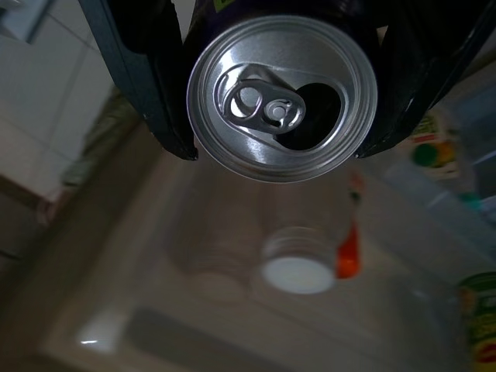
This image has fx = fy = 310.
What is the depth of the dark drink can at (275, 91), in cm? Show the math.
Real size ≈ 4.9 cm
Edge pixels: (187, 91), (377, 91)
Size in the image = 377 − 187 = 190 px
Depth = focal length × real size / size in the image = 310 × 4.9 / 190 = 8.0 cm
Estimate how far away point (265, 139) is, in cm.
9.3
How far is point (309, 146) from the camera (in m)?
0.094
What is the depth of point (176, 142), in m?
0.090
